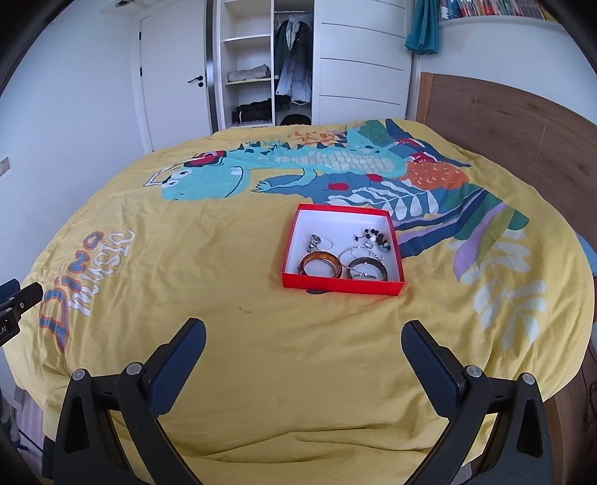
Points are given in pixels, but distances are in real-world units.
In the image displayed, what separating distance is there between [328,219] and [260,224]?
15.5cm

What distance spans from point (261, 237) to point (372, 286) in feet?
0.82

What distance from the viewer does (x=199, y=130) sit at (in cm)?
181.2

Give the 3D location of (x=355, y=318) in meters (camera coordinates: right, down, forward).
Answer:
(0.080, 0.098, 0.339)

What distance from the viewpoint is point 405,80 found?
4.115ft

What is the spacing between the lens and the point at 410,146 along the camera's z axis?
0.82 meters

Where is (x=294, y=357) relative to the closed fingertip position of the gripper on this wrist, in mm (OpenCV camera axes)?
(-13, 104, 163)

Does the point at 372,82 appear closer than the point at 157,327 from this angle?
No

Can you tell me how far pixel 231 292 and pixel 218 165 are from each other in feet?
2.02

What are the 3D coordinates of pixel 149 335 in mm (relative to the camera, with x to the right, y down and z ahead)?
(-253, 133, 298)

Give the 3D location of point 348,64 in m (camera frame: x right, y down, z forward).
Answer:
(0.312, -1.339, 1.187)

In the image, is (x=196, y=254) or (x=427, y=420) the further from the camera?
(x=196, y=254)

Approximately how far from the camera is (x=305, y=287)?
37.9 centimetres

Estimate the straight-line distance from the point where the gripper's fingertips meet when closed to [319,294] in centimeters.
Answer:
24.8

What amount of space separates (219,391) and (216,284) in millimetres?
192

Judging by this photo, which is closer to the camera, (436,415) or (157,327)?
(436,415)

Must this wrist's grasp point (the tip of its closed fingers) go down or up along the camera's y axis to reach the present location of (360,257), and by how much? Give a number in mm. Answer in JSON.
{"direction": "up", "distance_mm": 31}

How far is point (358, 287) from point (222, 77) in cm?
169.6

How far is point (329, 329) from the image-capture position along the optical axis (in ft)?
1.06

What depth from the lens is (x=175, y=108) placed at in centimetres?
164.5

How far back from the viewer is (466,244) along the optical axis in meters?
0.44

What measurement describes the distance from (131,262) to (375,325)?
525mm

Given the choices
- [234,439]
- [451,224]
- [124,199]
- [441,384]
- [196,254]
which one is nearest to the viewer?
[441,384]

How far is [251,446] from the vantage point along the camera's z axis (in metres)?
0.20

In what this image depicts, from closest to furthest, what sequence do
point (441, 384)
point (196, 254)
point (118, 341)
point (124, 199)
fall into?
1. point (441, 384)
2. point (118, 341)
3. point (196, 254)
4. point (124, 199)

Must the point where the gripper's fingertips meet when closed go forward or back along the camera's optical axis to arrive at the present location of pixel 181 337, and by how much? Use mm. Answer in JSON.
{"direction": "back", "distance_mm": 42}

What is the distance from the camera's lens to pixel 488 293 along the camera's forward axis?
0.34 m
